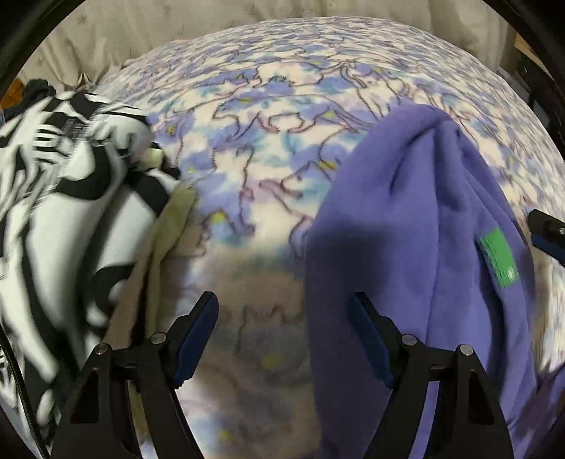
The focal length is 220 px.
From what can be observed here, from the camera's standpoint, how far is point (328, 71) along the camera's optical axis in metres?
0.21

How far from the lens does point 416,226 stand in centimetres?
12.3

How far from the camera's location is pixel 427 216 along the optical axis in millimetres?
124

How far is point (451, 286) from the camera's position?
0.11 m

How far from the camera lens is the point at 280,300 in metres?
0.13

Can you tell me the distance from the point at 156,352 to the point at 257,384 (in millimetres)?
74

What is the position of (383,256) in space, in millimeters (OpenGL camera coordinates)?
(61, -10, -120)

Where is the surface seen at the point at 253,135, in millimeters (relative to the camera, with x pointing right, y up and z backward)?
(-25, 91, -174)

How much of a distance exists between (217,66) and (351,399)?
39.9cm

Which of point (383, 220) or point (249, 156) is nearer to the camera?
point (383, 220)

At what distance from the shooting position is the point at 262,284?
0.14 m

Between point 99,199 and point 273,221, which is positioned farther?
point 273,221

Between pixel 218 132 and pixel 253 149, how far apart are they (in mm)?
43

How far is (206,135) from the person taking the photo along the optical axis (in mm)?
176

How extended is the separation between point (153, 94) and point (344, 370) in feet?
1.32

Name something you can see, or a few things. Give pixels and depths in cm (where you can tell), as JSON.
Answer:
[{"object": "folded black-and-white patterned garment", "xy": [67, 219]}, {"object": "bed", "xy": [283, 117], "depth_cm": 18.0}]

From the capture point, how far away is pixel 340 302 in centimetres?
11.5

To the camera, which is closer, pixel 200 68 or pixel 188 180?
pixel 188 180
